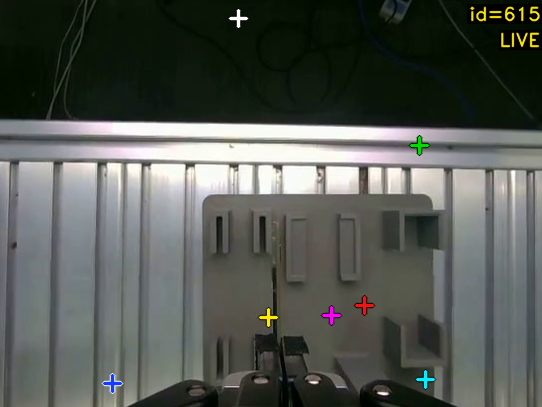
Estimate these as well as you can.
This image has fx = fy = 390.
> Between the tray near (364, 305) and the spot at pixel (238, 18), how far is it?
107.3cm.
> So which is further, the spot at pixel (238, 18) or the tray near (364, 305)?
The spot at pixel (238, 18).
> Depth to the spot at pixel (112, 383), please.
34.5cm.
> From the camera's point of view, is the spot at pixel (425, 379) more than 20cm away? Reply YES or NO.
YES.
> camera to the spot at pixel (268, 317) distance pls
34.7cm.
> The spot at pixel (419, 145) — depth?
37.1cm.
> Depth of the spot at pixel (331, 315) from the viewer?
35.2cm.
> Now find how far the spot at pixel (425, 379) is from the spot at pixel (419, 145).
21.4cm.
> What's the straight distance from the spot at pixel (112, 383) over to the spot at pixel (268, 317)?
15.4cm.
